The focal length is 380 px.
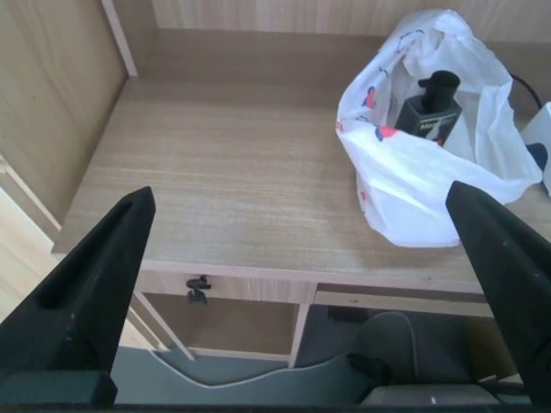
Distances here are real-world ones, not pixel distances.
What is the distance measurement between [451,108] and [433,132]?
0.033 metres

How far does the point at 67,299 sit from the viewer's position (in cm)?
8.4

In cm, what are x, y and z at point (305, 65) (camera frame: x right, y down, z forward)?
(5.1, -23.1, 63.0)

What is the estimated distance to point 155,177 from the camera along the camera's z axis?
0.485 metres

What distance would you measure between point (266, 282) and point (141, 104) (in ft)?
1.063

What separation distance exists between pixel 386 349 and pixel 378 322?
7.4 centimetres

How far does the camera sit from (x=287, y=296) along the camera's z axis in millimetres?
529

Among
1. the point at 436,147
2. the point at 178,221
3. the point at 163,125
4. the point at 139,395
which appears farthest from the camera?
the point at 139,395

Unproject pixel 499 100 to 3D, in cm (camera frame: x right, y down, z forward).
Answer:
(29.4, -13.9, 50.4)

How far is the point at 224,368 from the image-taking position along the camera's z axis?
100.4cm

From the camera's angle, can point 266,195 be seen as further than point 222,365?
No

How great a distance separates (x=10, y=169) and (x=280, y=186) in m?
0.302

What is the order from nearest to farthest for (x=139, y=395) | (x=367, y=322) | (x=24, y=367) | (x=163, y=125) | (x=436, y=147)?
1. (x=24, y=367)
2. (x=436, y=147)
3. (x=163, y=125)
4. (x=139, y=395)
5. (x=367, y=322)

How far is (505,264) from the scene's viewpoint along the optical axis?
98 mm

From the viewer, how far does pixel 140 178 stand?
1.586 ft

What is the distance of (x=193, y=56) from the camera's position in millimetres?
636

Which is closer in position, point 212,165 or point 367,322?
point 212,165

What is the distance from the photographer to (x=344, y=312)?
3.632 ft

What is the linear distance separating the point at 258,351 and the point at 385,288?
53.6 cm

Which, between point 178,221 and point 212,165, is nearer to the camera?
point 178,221

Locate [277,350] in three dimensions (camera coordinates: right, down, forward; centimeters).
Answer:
(0.5, 35.7, 92.8)

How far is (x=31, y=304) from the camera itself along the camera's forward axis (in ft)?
0.259

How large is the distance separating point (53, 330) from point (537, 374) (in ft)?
0.347
